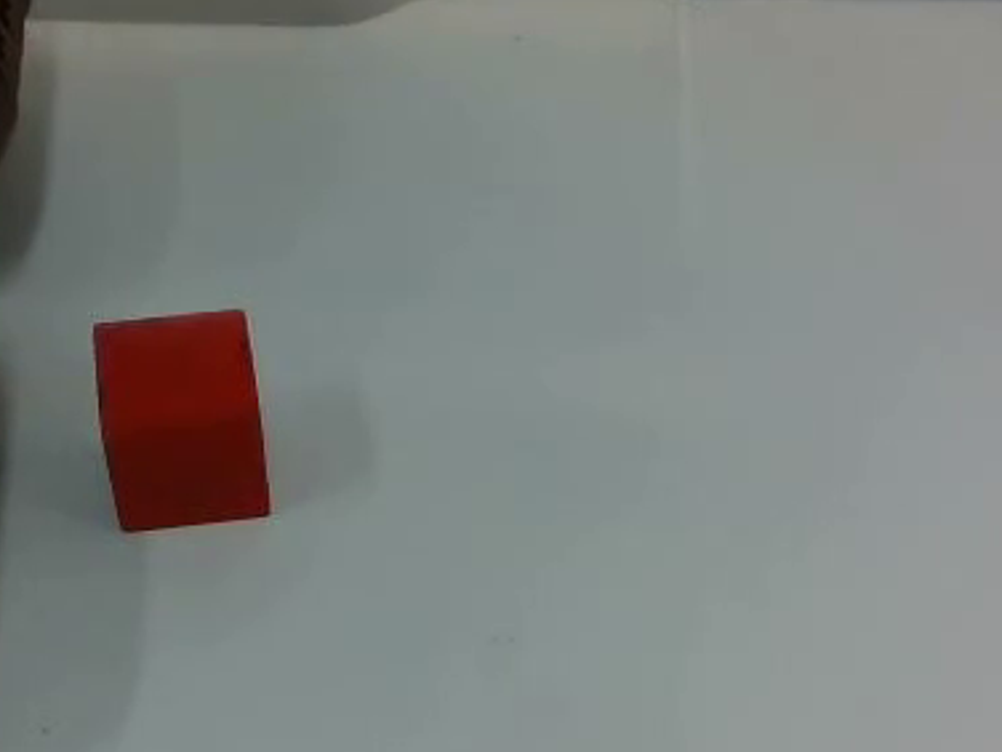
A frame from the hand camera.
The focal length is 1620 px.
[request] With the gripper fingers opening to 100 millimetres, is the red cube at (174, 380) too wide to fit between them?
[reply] no
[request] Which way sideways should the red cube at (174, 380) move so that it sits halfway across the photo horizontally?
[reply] right
